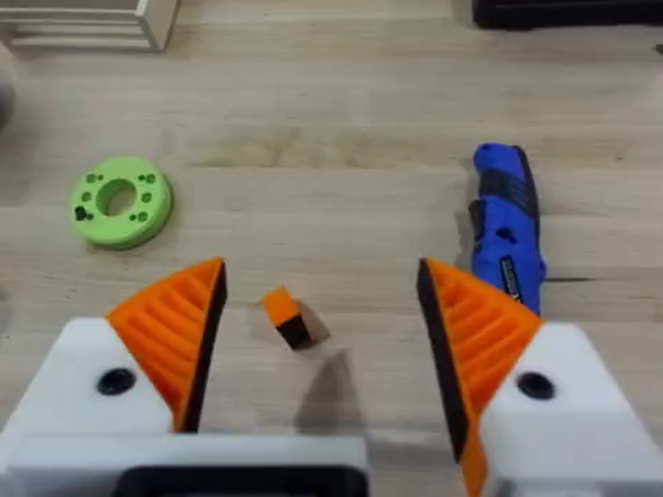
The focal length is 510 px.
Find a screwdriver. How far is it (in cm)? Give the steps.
Pixel: (508, 249)
Opposite edges: (473, 229), (539, 229)
Span in pixels = 539 − 473 = 66 px
Physical span ≈ 5.0 cm
Depth = focal length × physical span ÷ span in pixels = 510 × 5.0 ÷ 66 = 38.6 cm
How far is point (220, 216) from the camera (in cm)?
46.3
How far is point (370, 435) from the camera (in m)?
0.381
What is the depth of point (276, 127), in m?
0.495
